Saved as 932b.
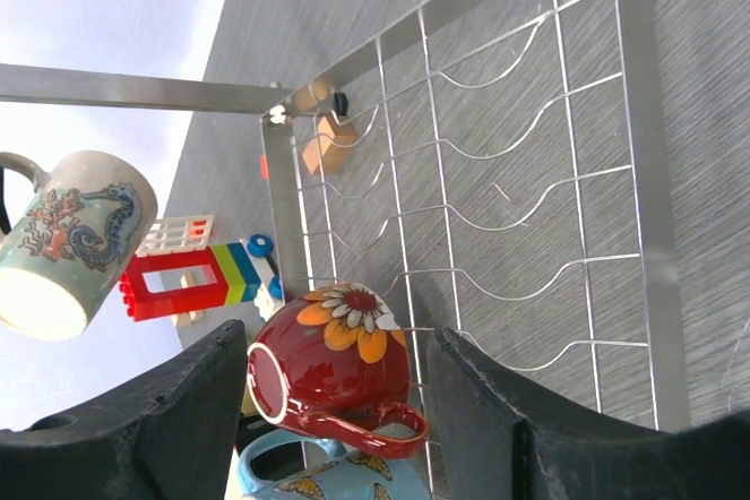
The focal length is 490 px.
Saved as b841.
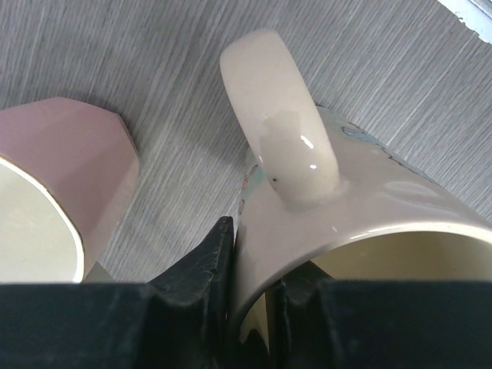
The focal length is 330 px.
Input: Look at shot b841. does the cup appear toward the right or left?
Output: left
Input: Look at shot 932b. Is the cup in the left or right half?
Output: left
